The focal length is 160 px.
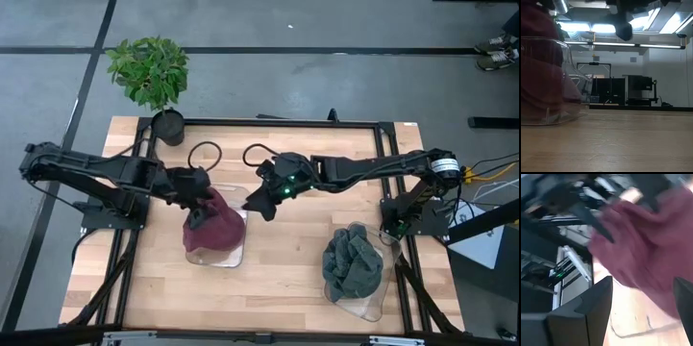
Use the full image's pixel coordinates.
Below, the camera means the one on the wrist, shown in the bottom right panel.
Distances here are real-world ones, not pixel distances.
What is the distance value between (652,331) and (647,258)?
21.4cm

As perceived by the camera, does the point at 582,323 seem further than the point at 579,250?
No

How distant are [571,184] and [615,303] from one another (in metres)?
0.37

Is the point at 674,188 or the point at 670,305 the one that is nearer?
the point at 674,188

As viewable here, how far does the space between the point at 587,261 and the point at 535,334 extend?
61.2 cm

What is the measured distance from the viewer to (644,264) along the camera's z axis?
0.21 m

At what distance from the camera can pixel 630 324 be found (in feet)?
1.29

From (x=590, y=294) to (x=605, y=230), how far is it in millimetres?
138

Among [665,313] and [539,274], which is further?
[539,274]

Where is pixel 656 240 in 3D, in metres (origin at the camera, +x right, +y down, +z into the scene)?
(0.066, -0.025, 0.197)

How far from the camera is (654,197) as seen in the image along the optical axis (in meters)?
0.18

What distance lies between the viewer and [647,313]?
36.9 cm

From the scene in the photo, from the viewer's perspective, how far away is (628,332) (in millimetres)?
391

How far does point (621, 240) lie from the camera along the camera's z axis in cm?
20.6

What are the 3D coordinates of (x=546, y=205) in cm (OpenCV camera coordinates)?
(-6.5, -6.0, 17.9)

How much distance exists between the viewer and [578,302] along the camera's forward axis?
0.227 feet

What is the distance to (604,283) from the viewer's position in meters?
0.09

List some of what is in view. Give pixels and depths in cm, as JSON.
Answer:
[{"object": "maroon hat", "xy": [668, 260], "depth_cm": 20.4}]
